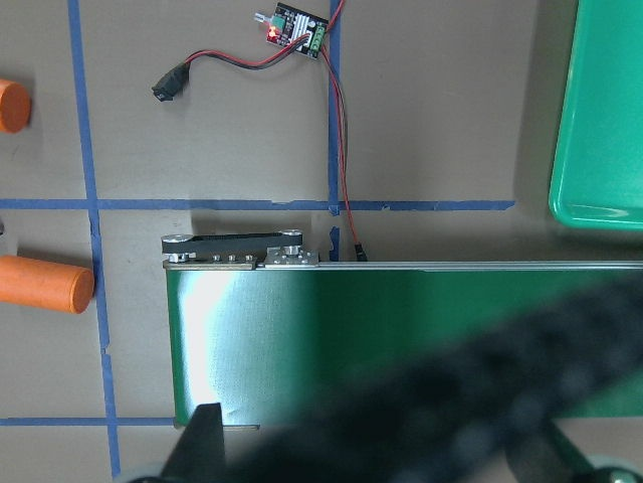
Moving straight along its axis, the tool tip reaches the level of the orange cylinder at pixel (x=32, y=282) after 0.273 metres.
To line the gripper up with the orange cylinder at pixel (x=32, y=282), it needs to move 0.288 metres left.
